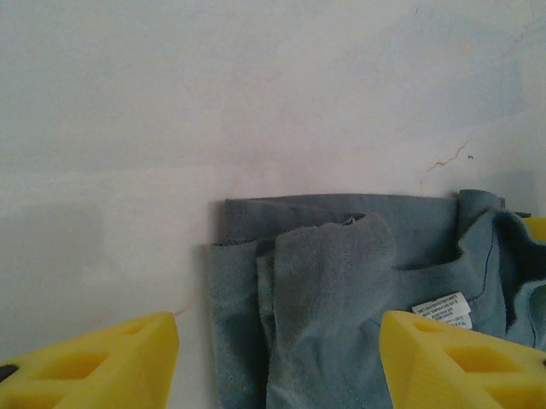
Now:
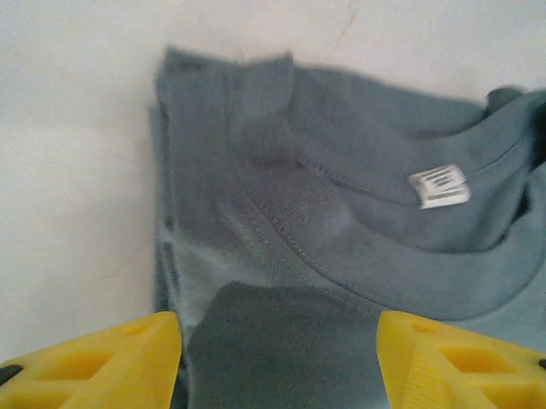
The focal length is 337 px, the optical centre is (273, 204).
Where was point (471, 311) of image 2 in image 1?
out of view
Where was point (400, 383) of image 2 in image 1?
on the gripper
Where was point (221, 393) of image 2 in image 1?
out of view
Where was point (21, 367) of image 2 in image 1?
on the gripper
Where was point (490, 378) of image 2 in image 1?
on the gripper
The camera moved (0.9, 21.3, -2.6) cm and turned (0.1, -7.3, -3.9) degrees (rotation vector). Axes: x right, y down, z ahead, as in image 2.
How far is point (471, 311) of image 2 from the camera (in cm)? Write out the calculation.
In image 1: out of view, so can't triangulate
Depth by eye ≈ 15.0 cm
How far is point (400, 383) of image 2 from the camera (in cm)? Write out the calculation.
In image 1: it moves with the camera, so can't triangulate
Depth by eye ≈ 7.8 cm
